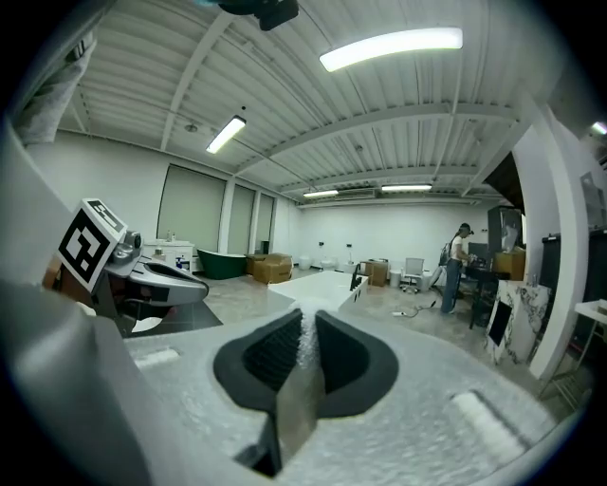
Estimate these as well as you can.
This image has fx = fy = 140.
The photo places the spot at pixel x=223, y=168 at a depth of 3.19 m.
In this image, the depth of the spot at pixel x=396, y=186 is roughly 3.01 m.
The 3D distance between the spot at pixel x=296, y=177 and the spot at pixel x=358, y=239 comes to 2.87 m.
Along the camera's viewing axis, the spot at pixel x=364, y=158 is 2.70 m out.
